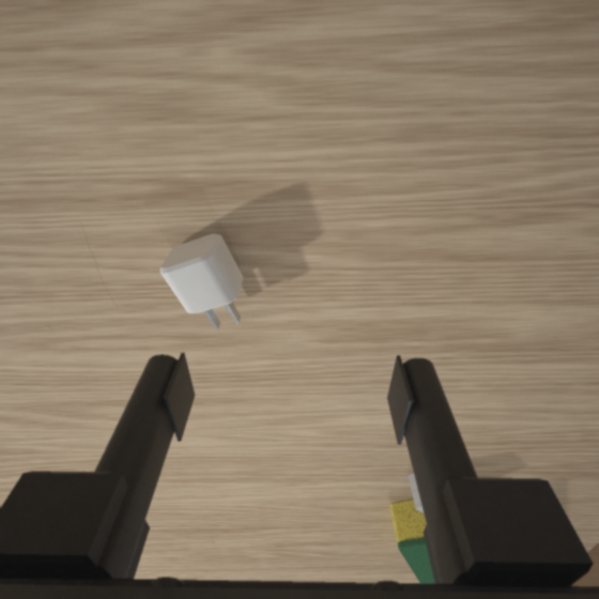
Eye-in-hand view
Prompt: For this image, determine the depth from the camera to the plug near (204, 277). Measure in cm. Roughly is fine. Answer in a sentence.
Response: The picture puts the plug near (204, 277) at a depth of 17 cm.

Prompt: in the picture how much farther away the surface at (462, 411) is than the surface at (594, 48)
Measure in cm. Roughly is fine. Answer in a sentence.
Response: From the viewpoint, the surface at (462, 411) is farther than the surface at (594, 48) by approximately 13 cm.

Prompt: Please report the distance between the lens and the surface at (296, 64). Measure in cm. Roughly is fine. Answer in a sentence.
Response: The depth of the surface at (296, 64) is 15 cm.

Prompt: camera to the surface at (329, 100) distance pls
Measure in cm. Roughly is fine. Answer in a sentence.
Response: In camera coordinates, the surface at (329, 100) has a depth of 15 cm.

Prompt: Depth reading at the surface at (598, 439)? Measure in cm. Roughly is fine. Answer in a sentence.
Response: The surface at (598, 439) sits 30 cm from the camera.

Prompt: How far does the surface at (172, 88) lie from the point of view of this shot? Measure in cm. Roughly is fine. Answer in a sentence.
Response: The picture puts the surface at (172, 88) at a depth of 15 cm.

